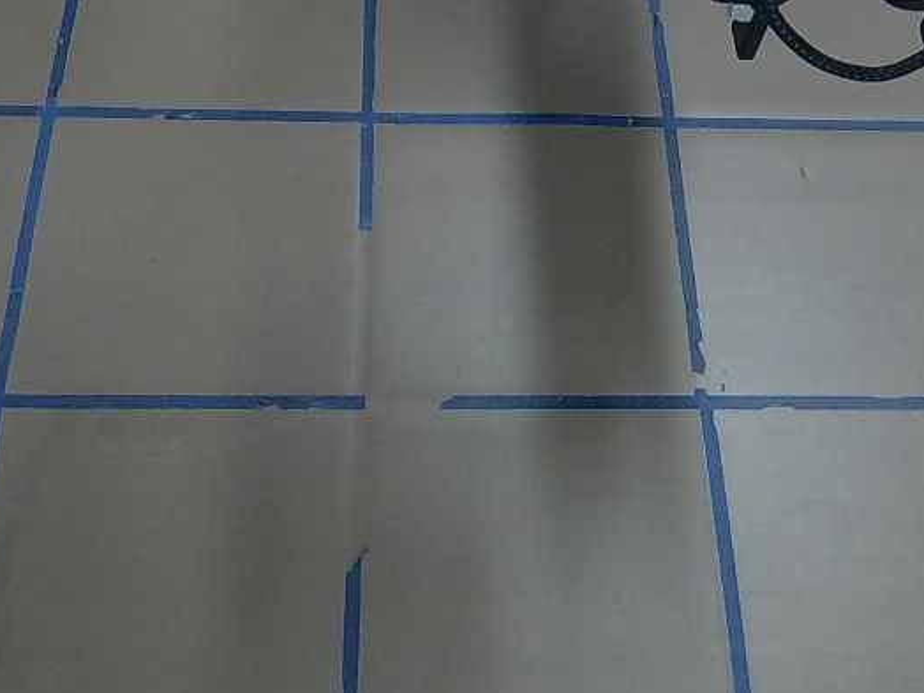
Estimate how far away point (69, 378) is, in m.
0.85
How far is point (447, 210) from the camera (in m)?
0.93
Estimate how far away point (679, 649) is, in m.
0.78
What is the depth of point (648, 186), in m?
0.95
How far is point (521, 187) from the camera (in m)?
0.94
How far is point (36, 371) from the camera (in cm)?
85.6
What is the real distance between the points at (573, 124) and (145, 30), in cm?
35.6
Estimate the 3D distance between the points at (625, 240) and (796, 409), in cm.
17.5
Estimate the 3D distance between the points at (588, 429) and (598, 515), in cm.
6.2
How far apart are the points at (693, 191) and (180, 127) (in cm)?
40.2
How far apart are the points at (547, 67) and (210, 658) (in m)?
0.52
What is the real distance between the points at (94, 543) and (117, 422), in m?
0.08
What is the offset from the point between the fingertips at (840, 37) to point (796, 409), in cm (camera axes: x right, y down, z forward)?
5.7, 22.0, 28.5
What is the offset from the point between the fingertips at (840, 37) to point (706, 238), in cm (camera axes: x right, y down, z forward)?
0.7, 10.1, 35.2
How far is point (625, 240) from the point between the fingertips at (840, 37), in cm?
36.7
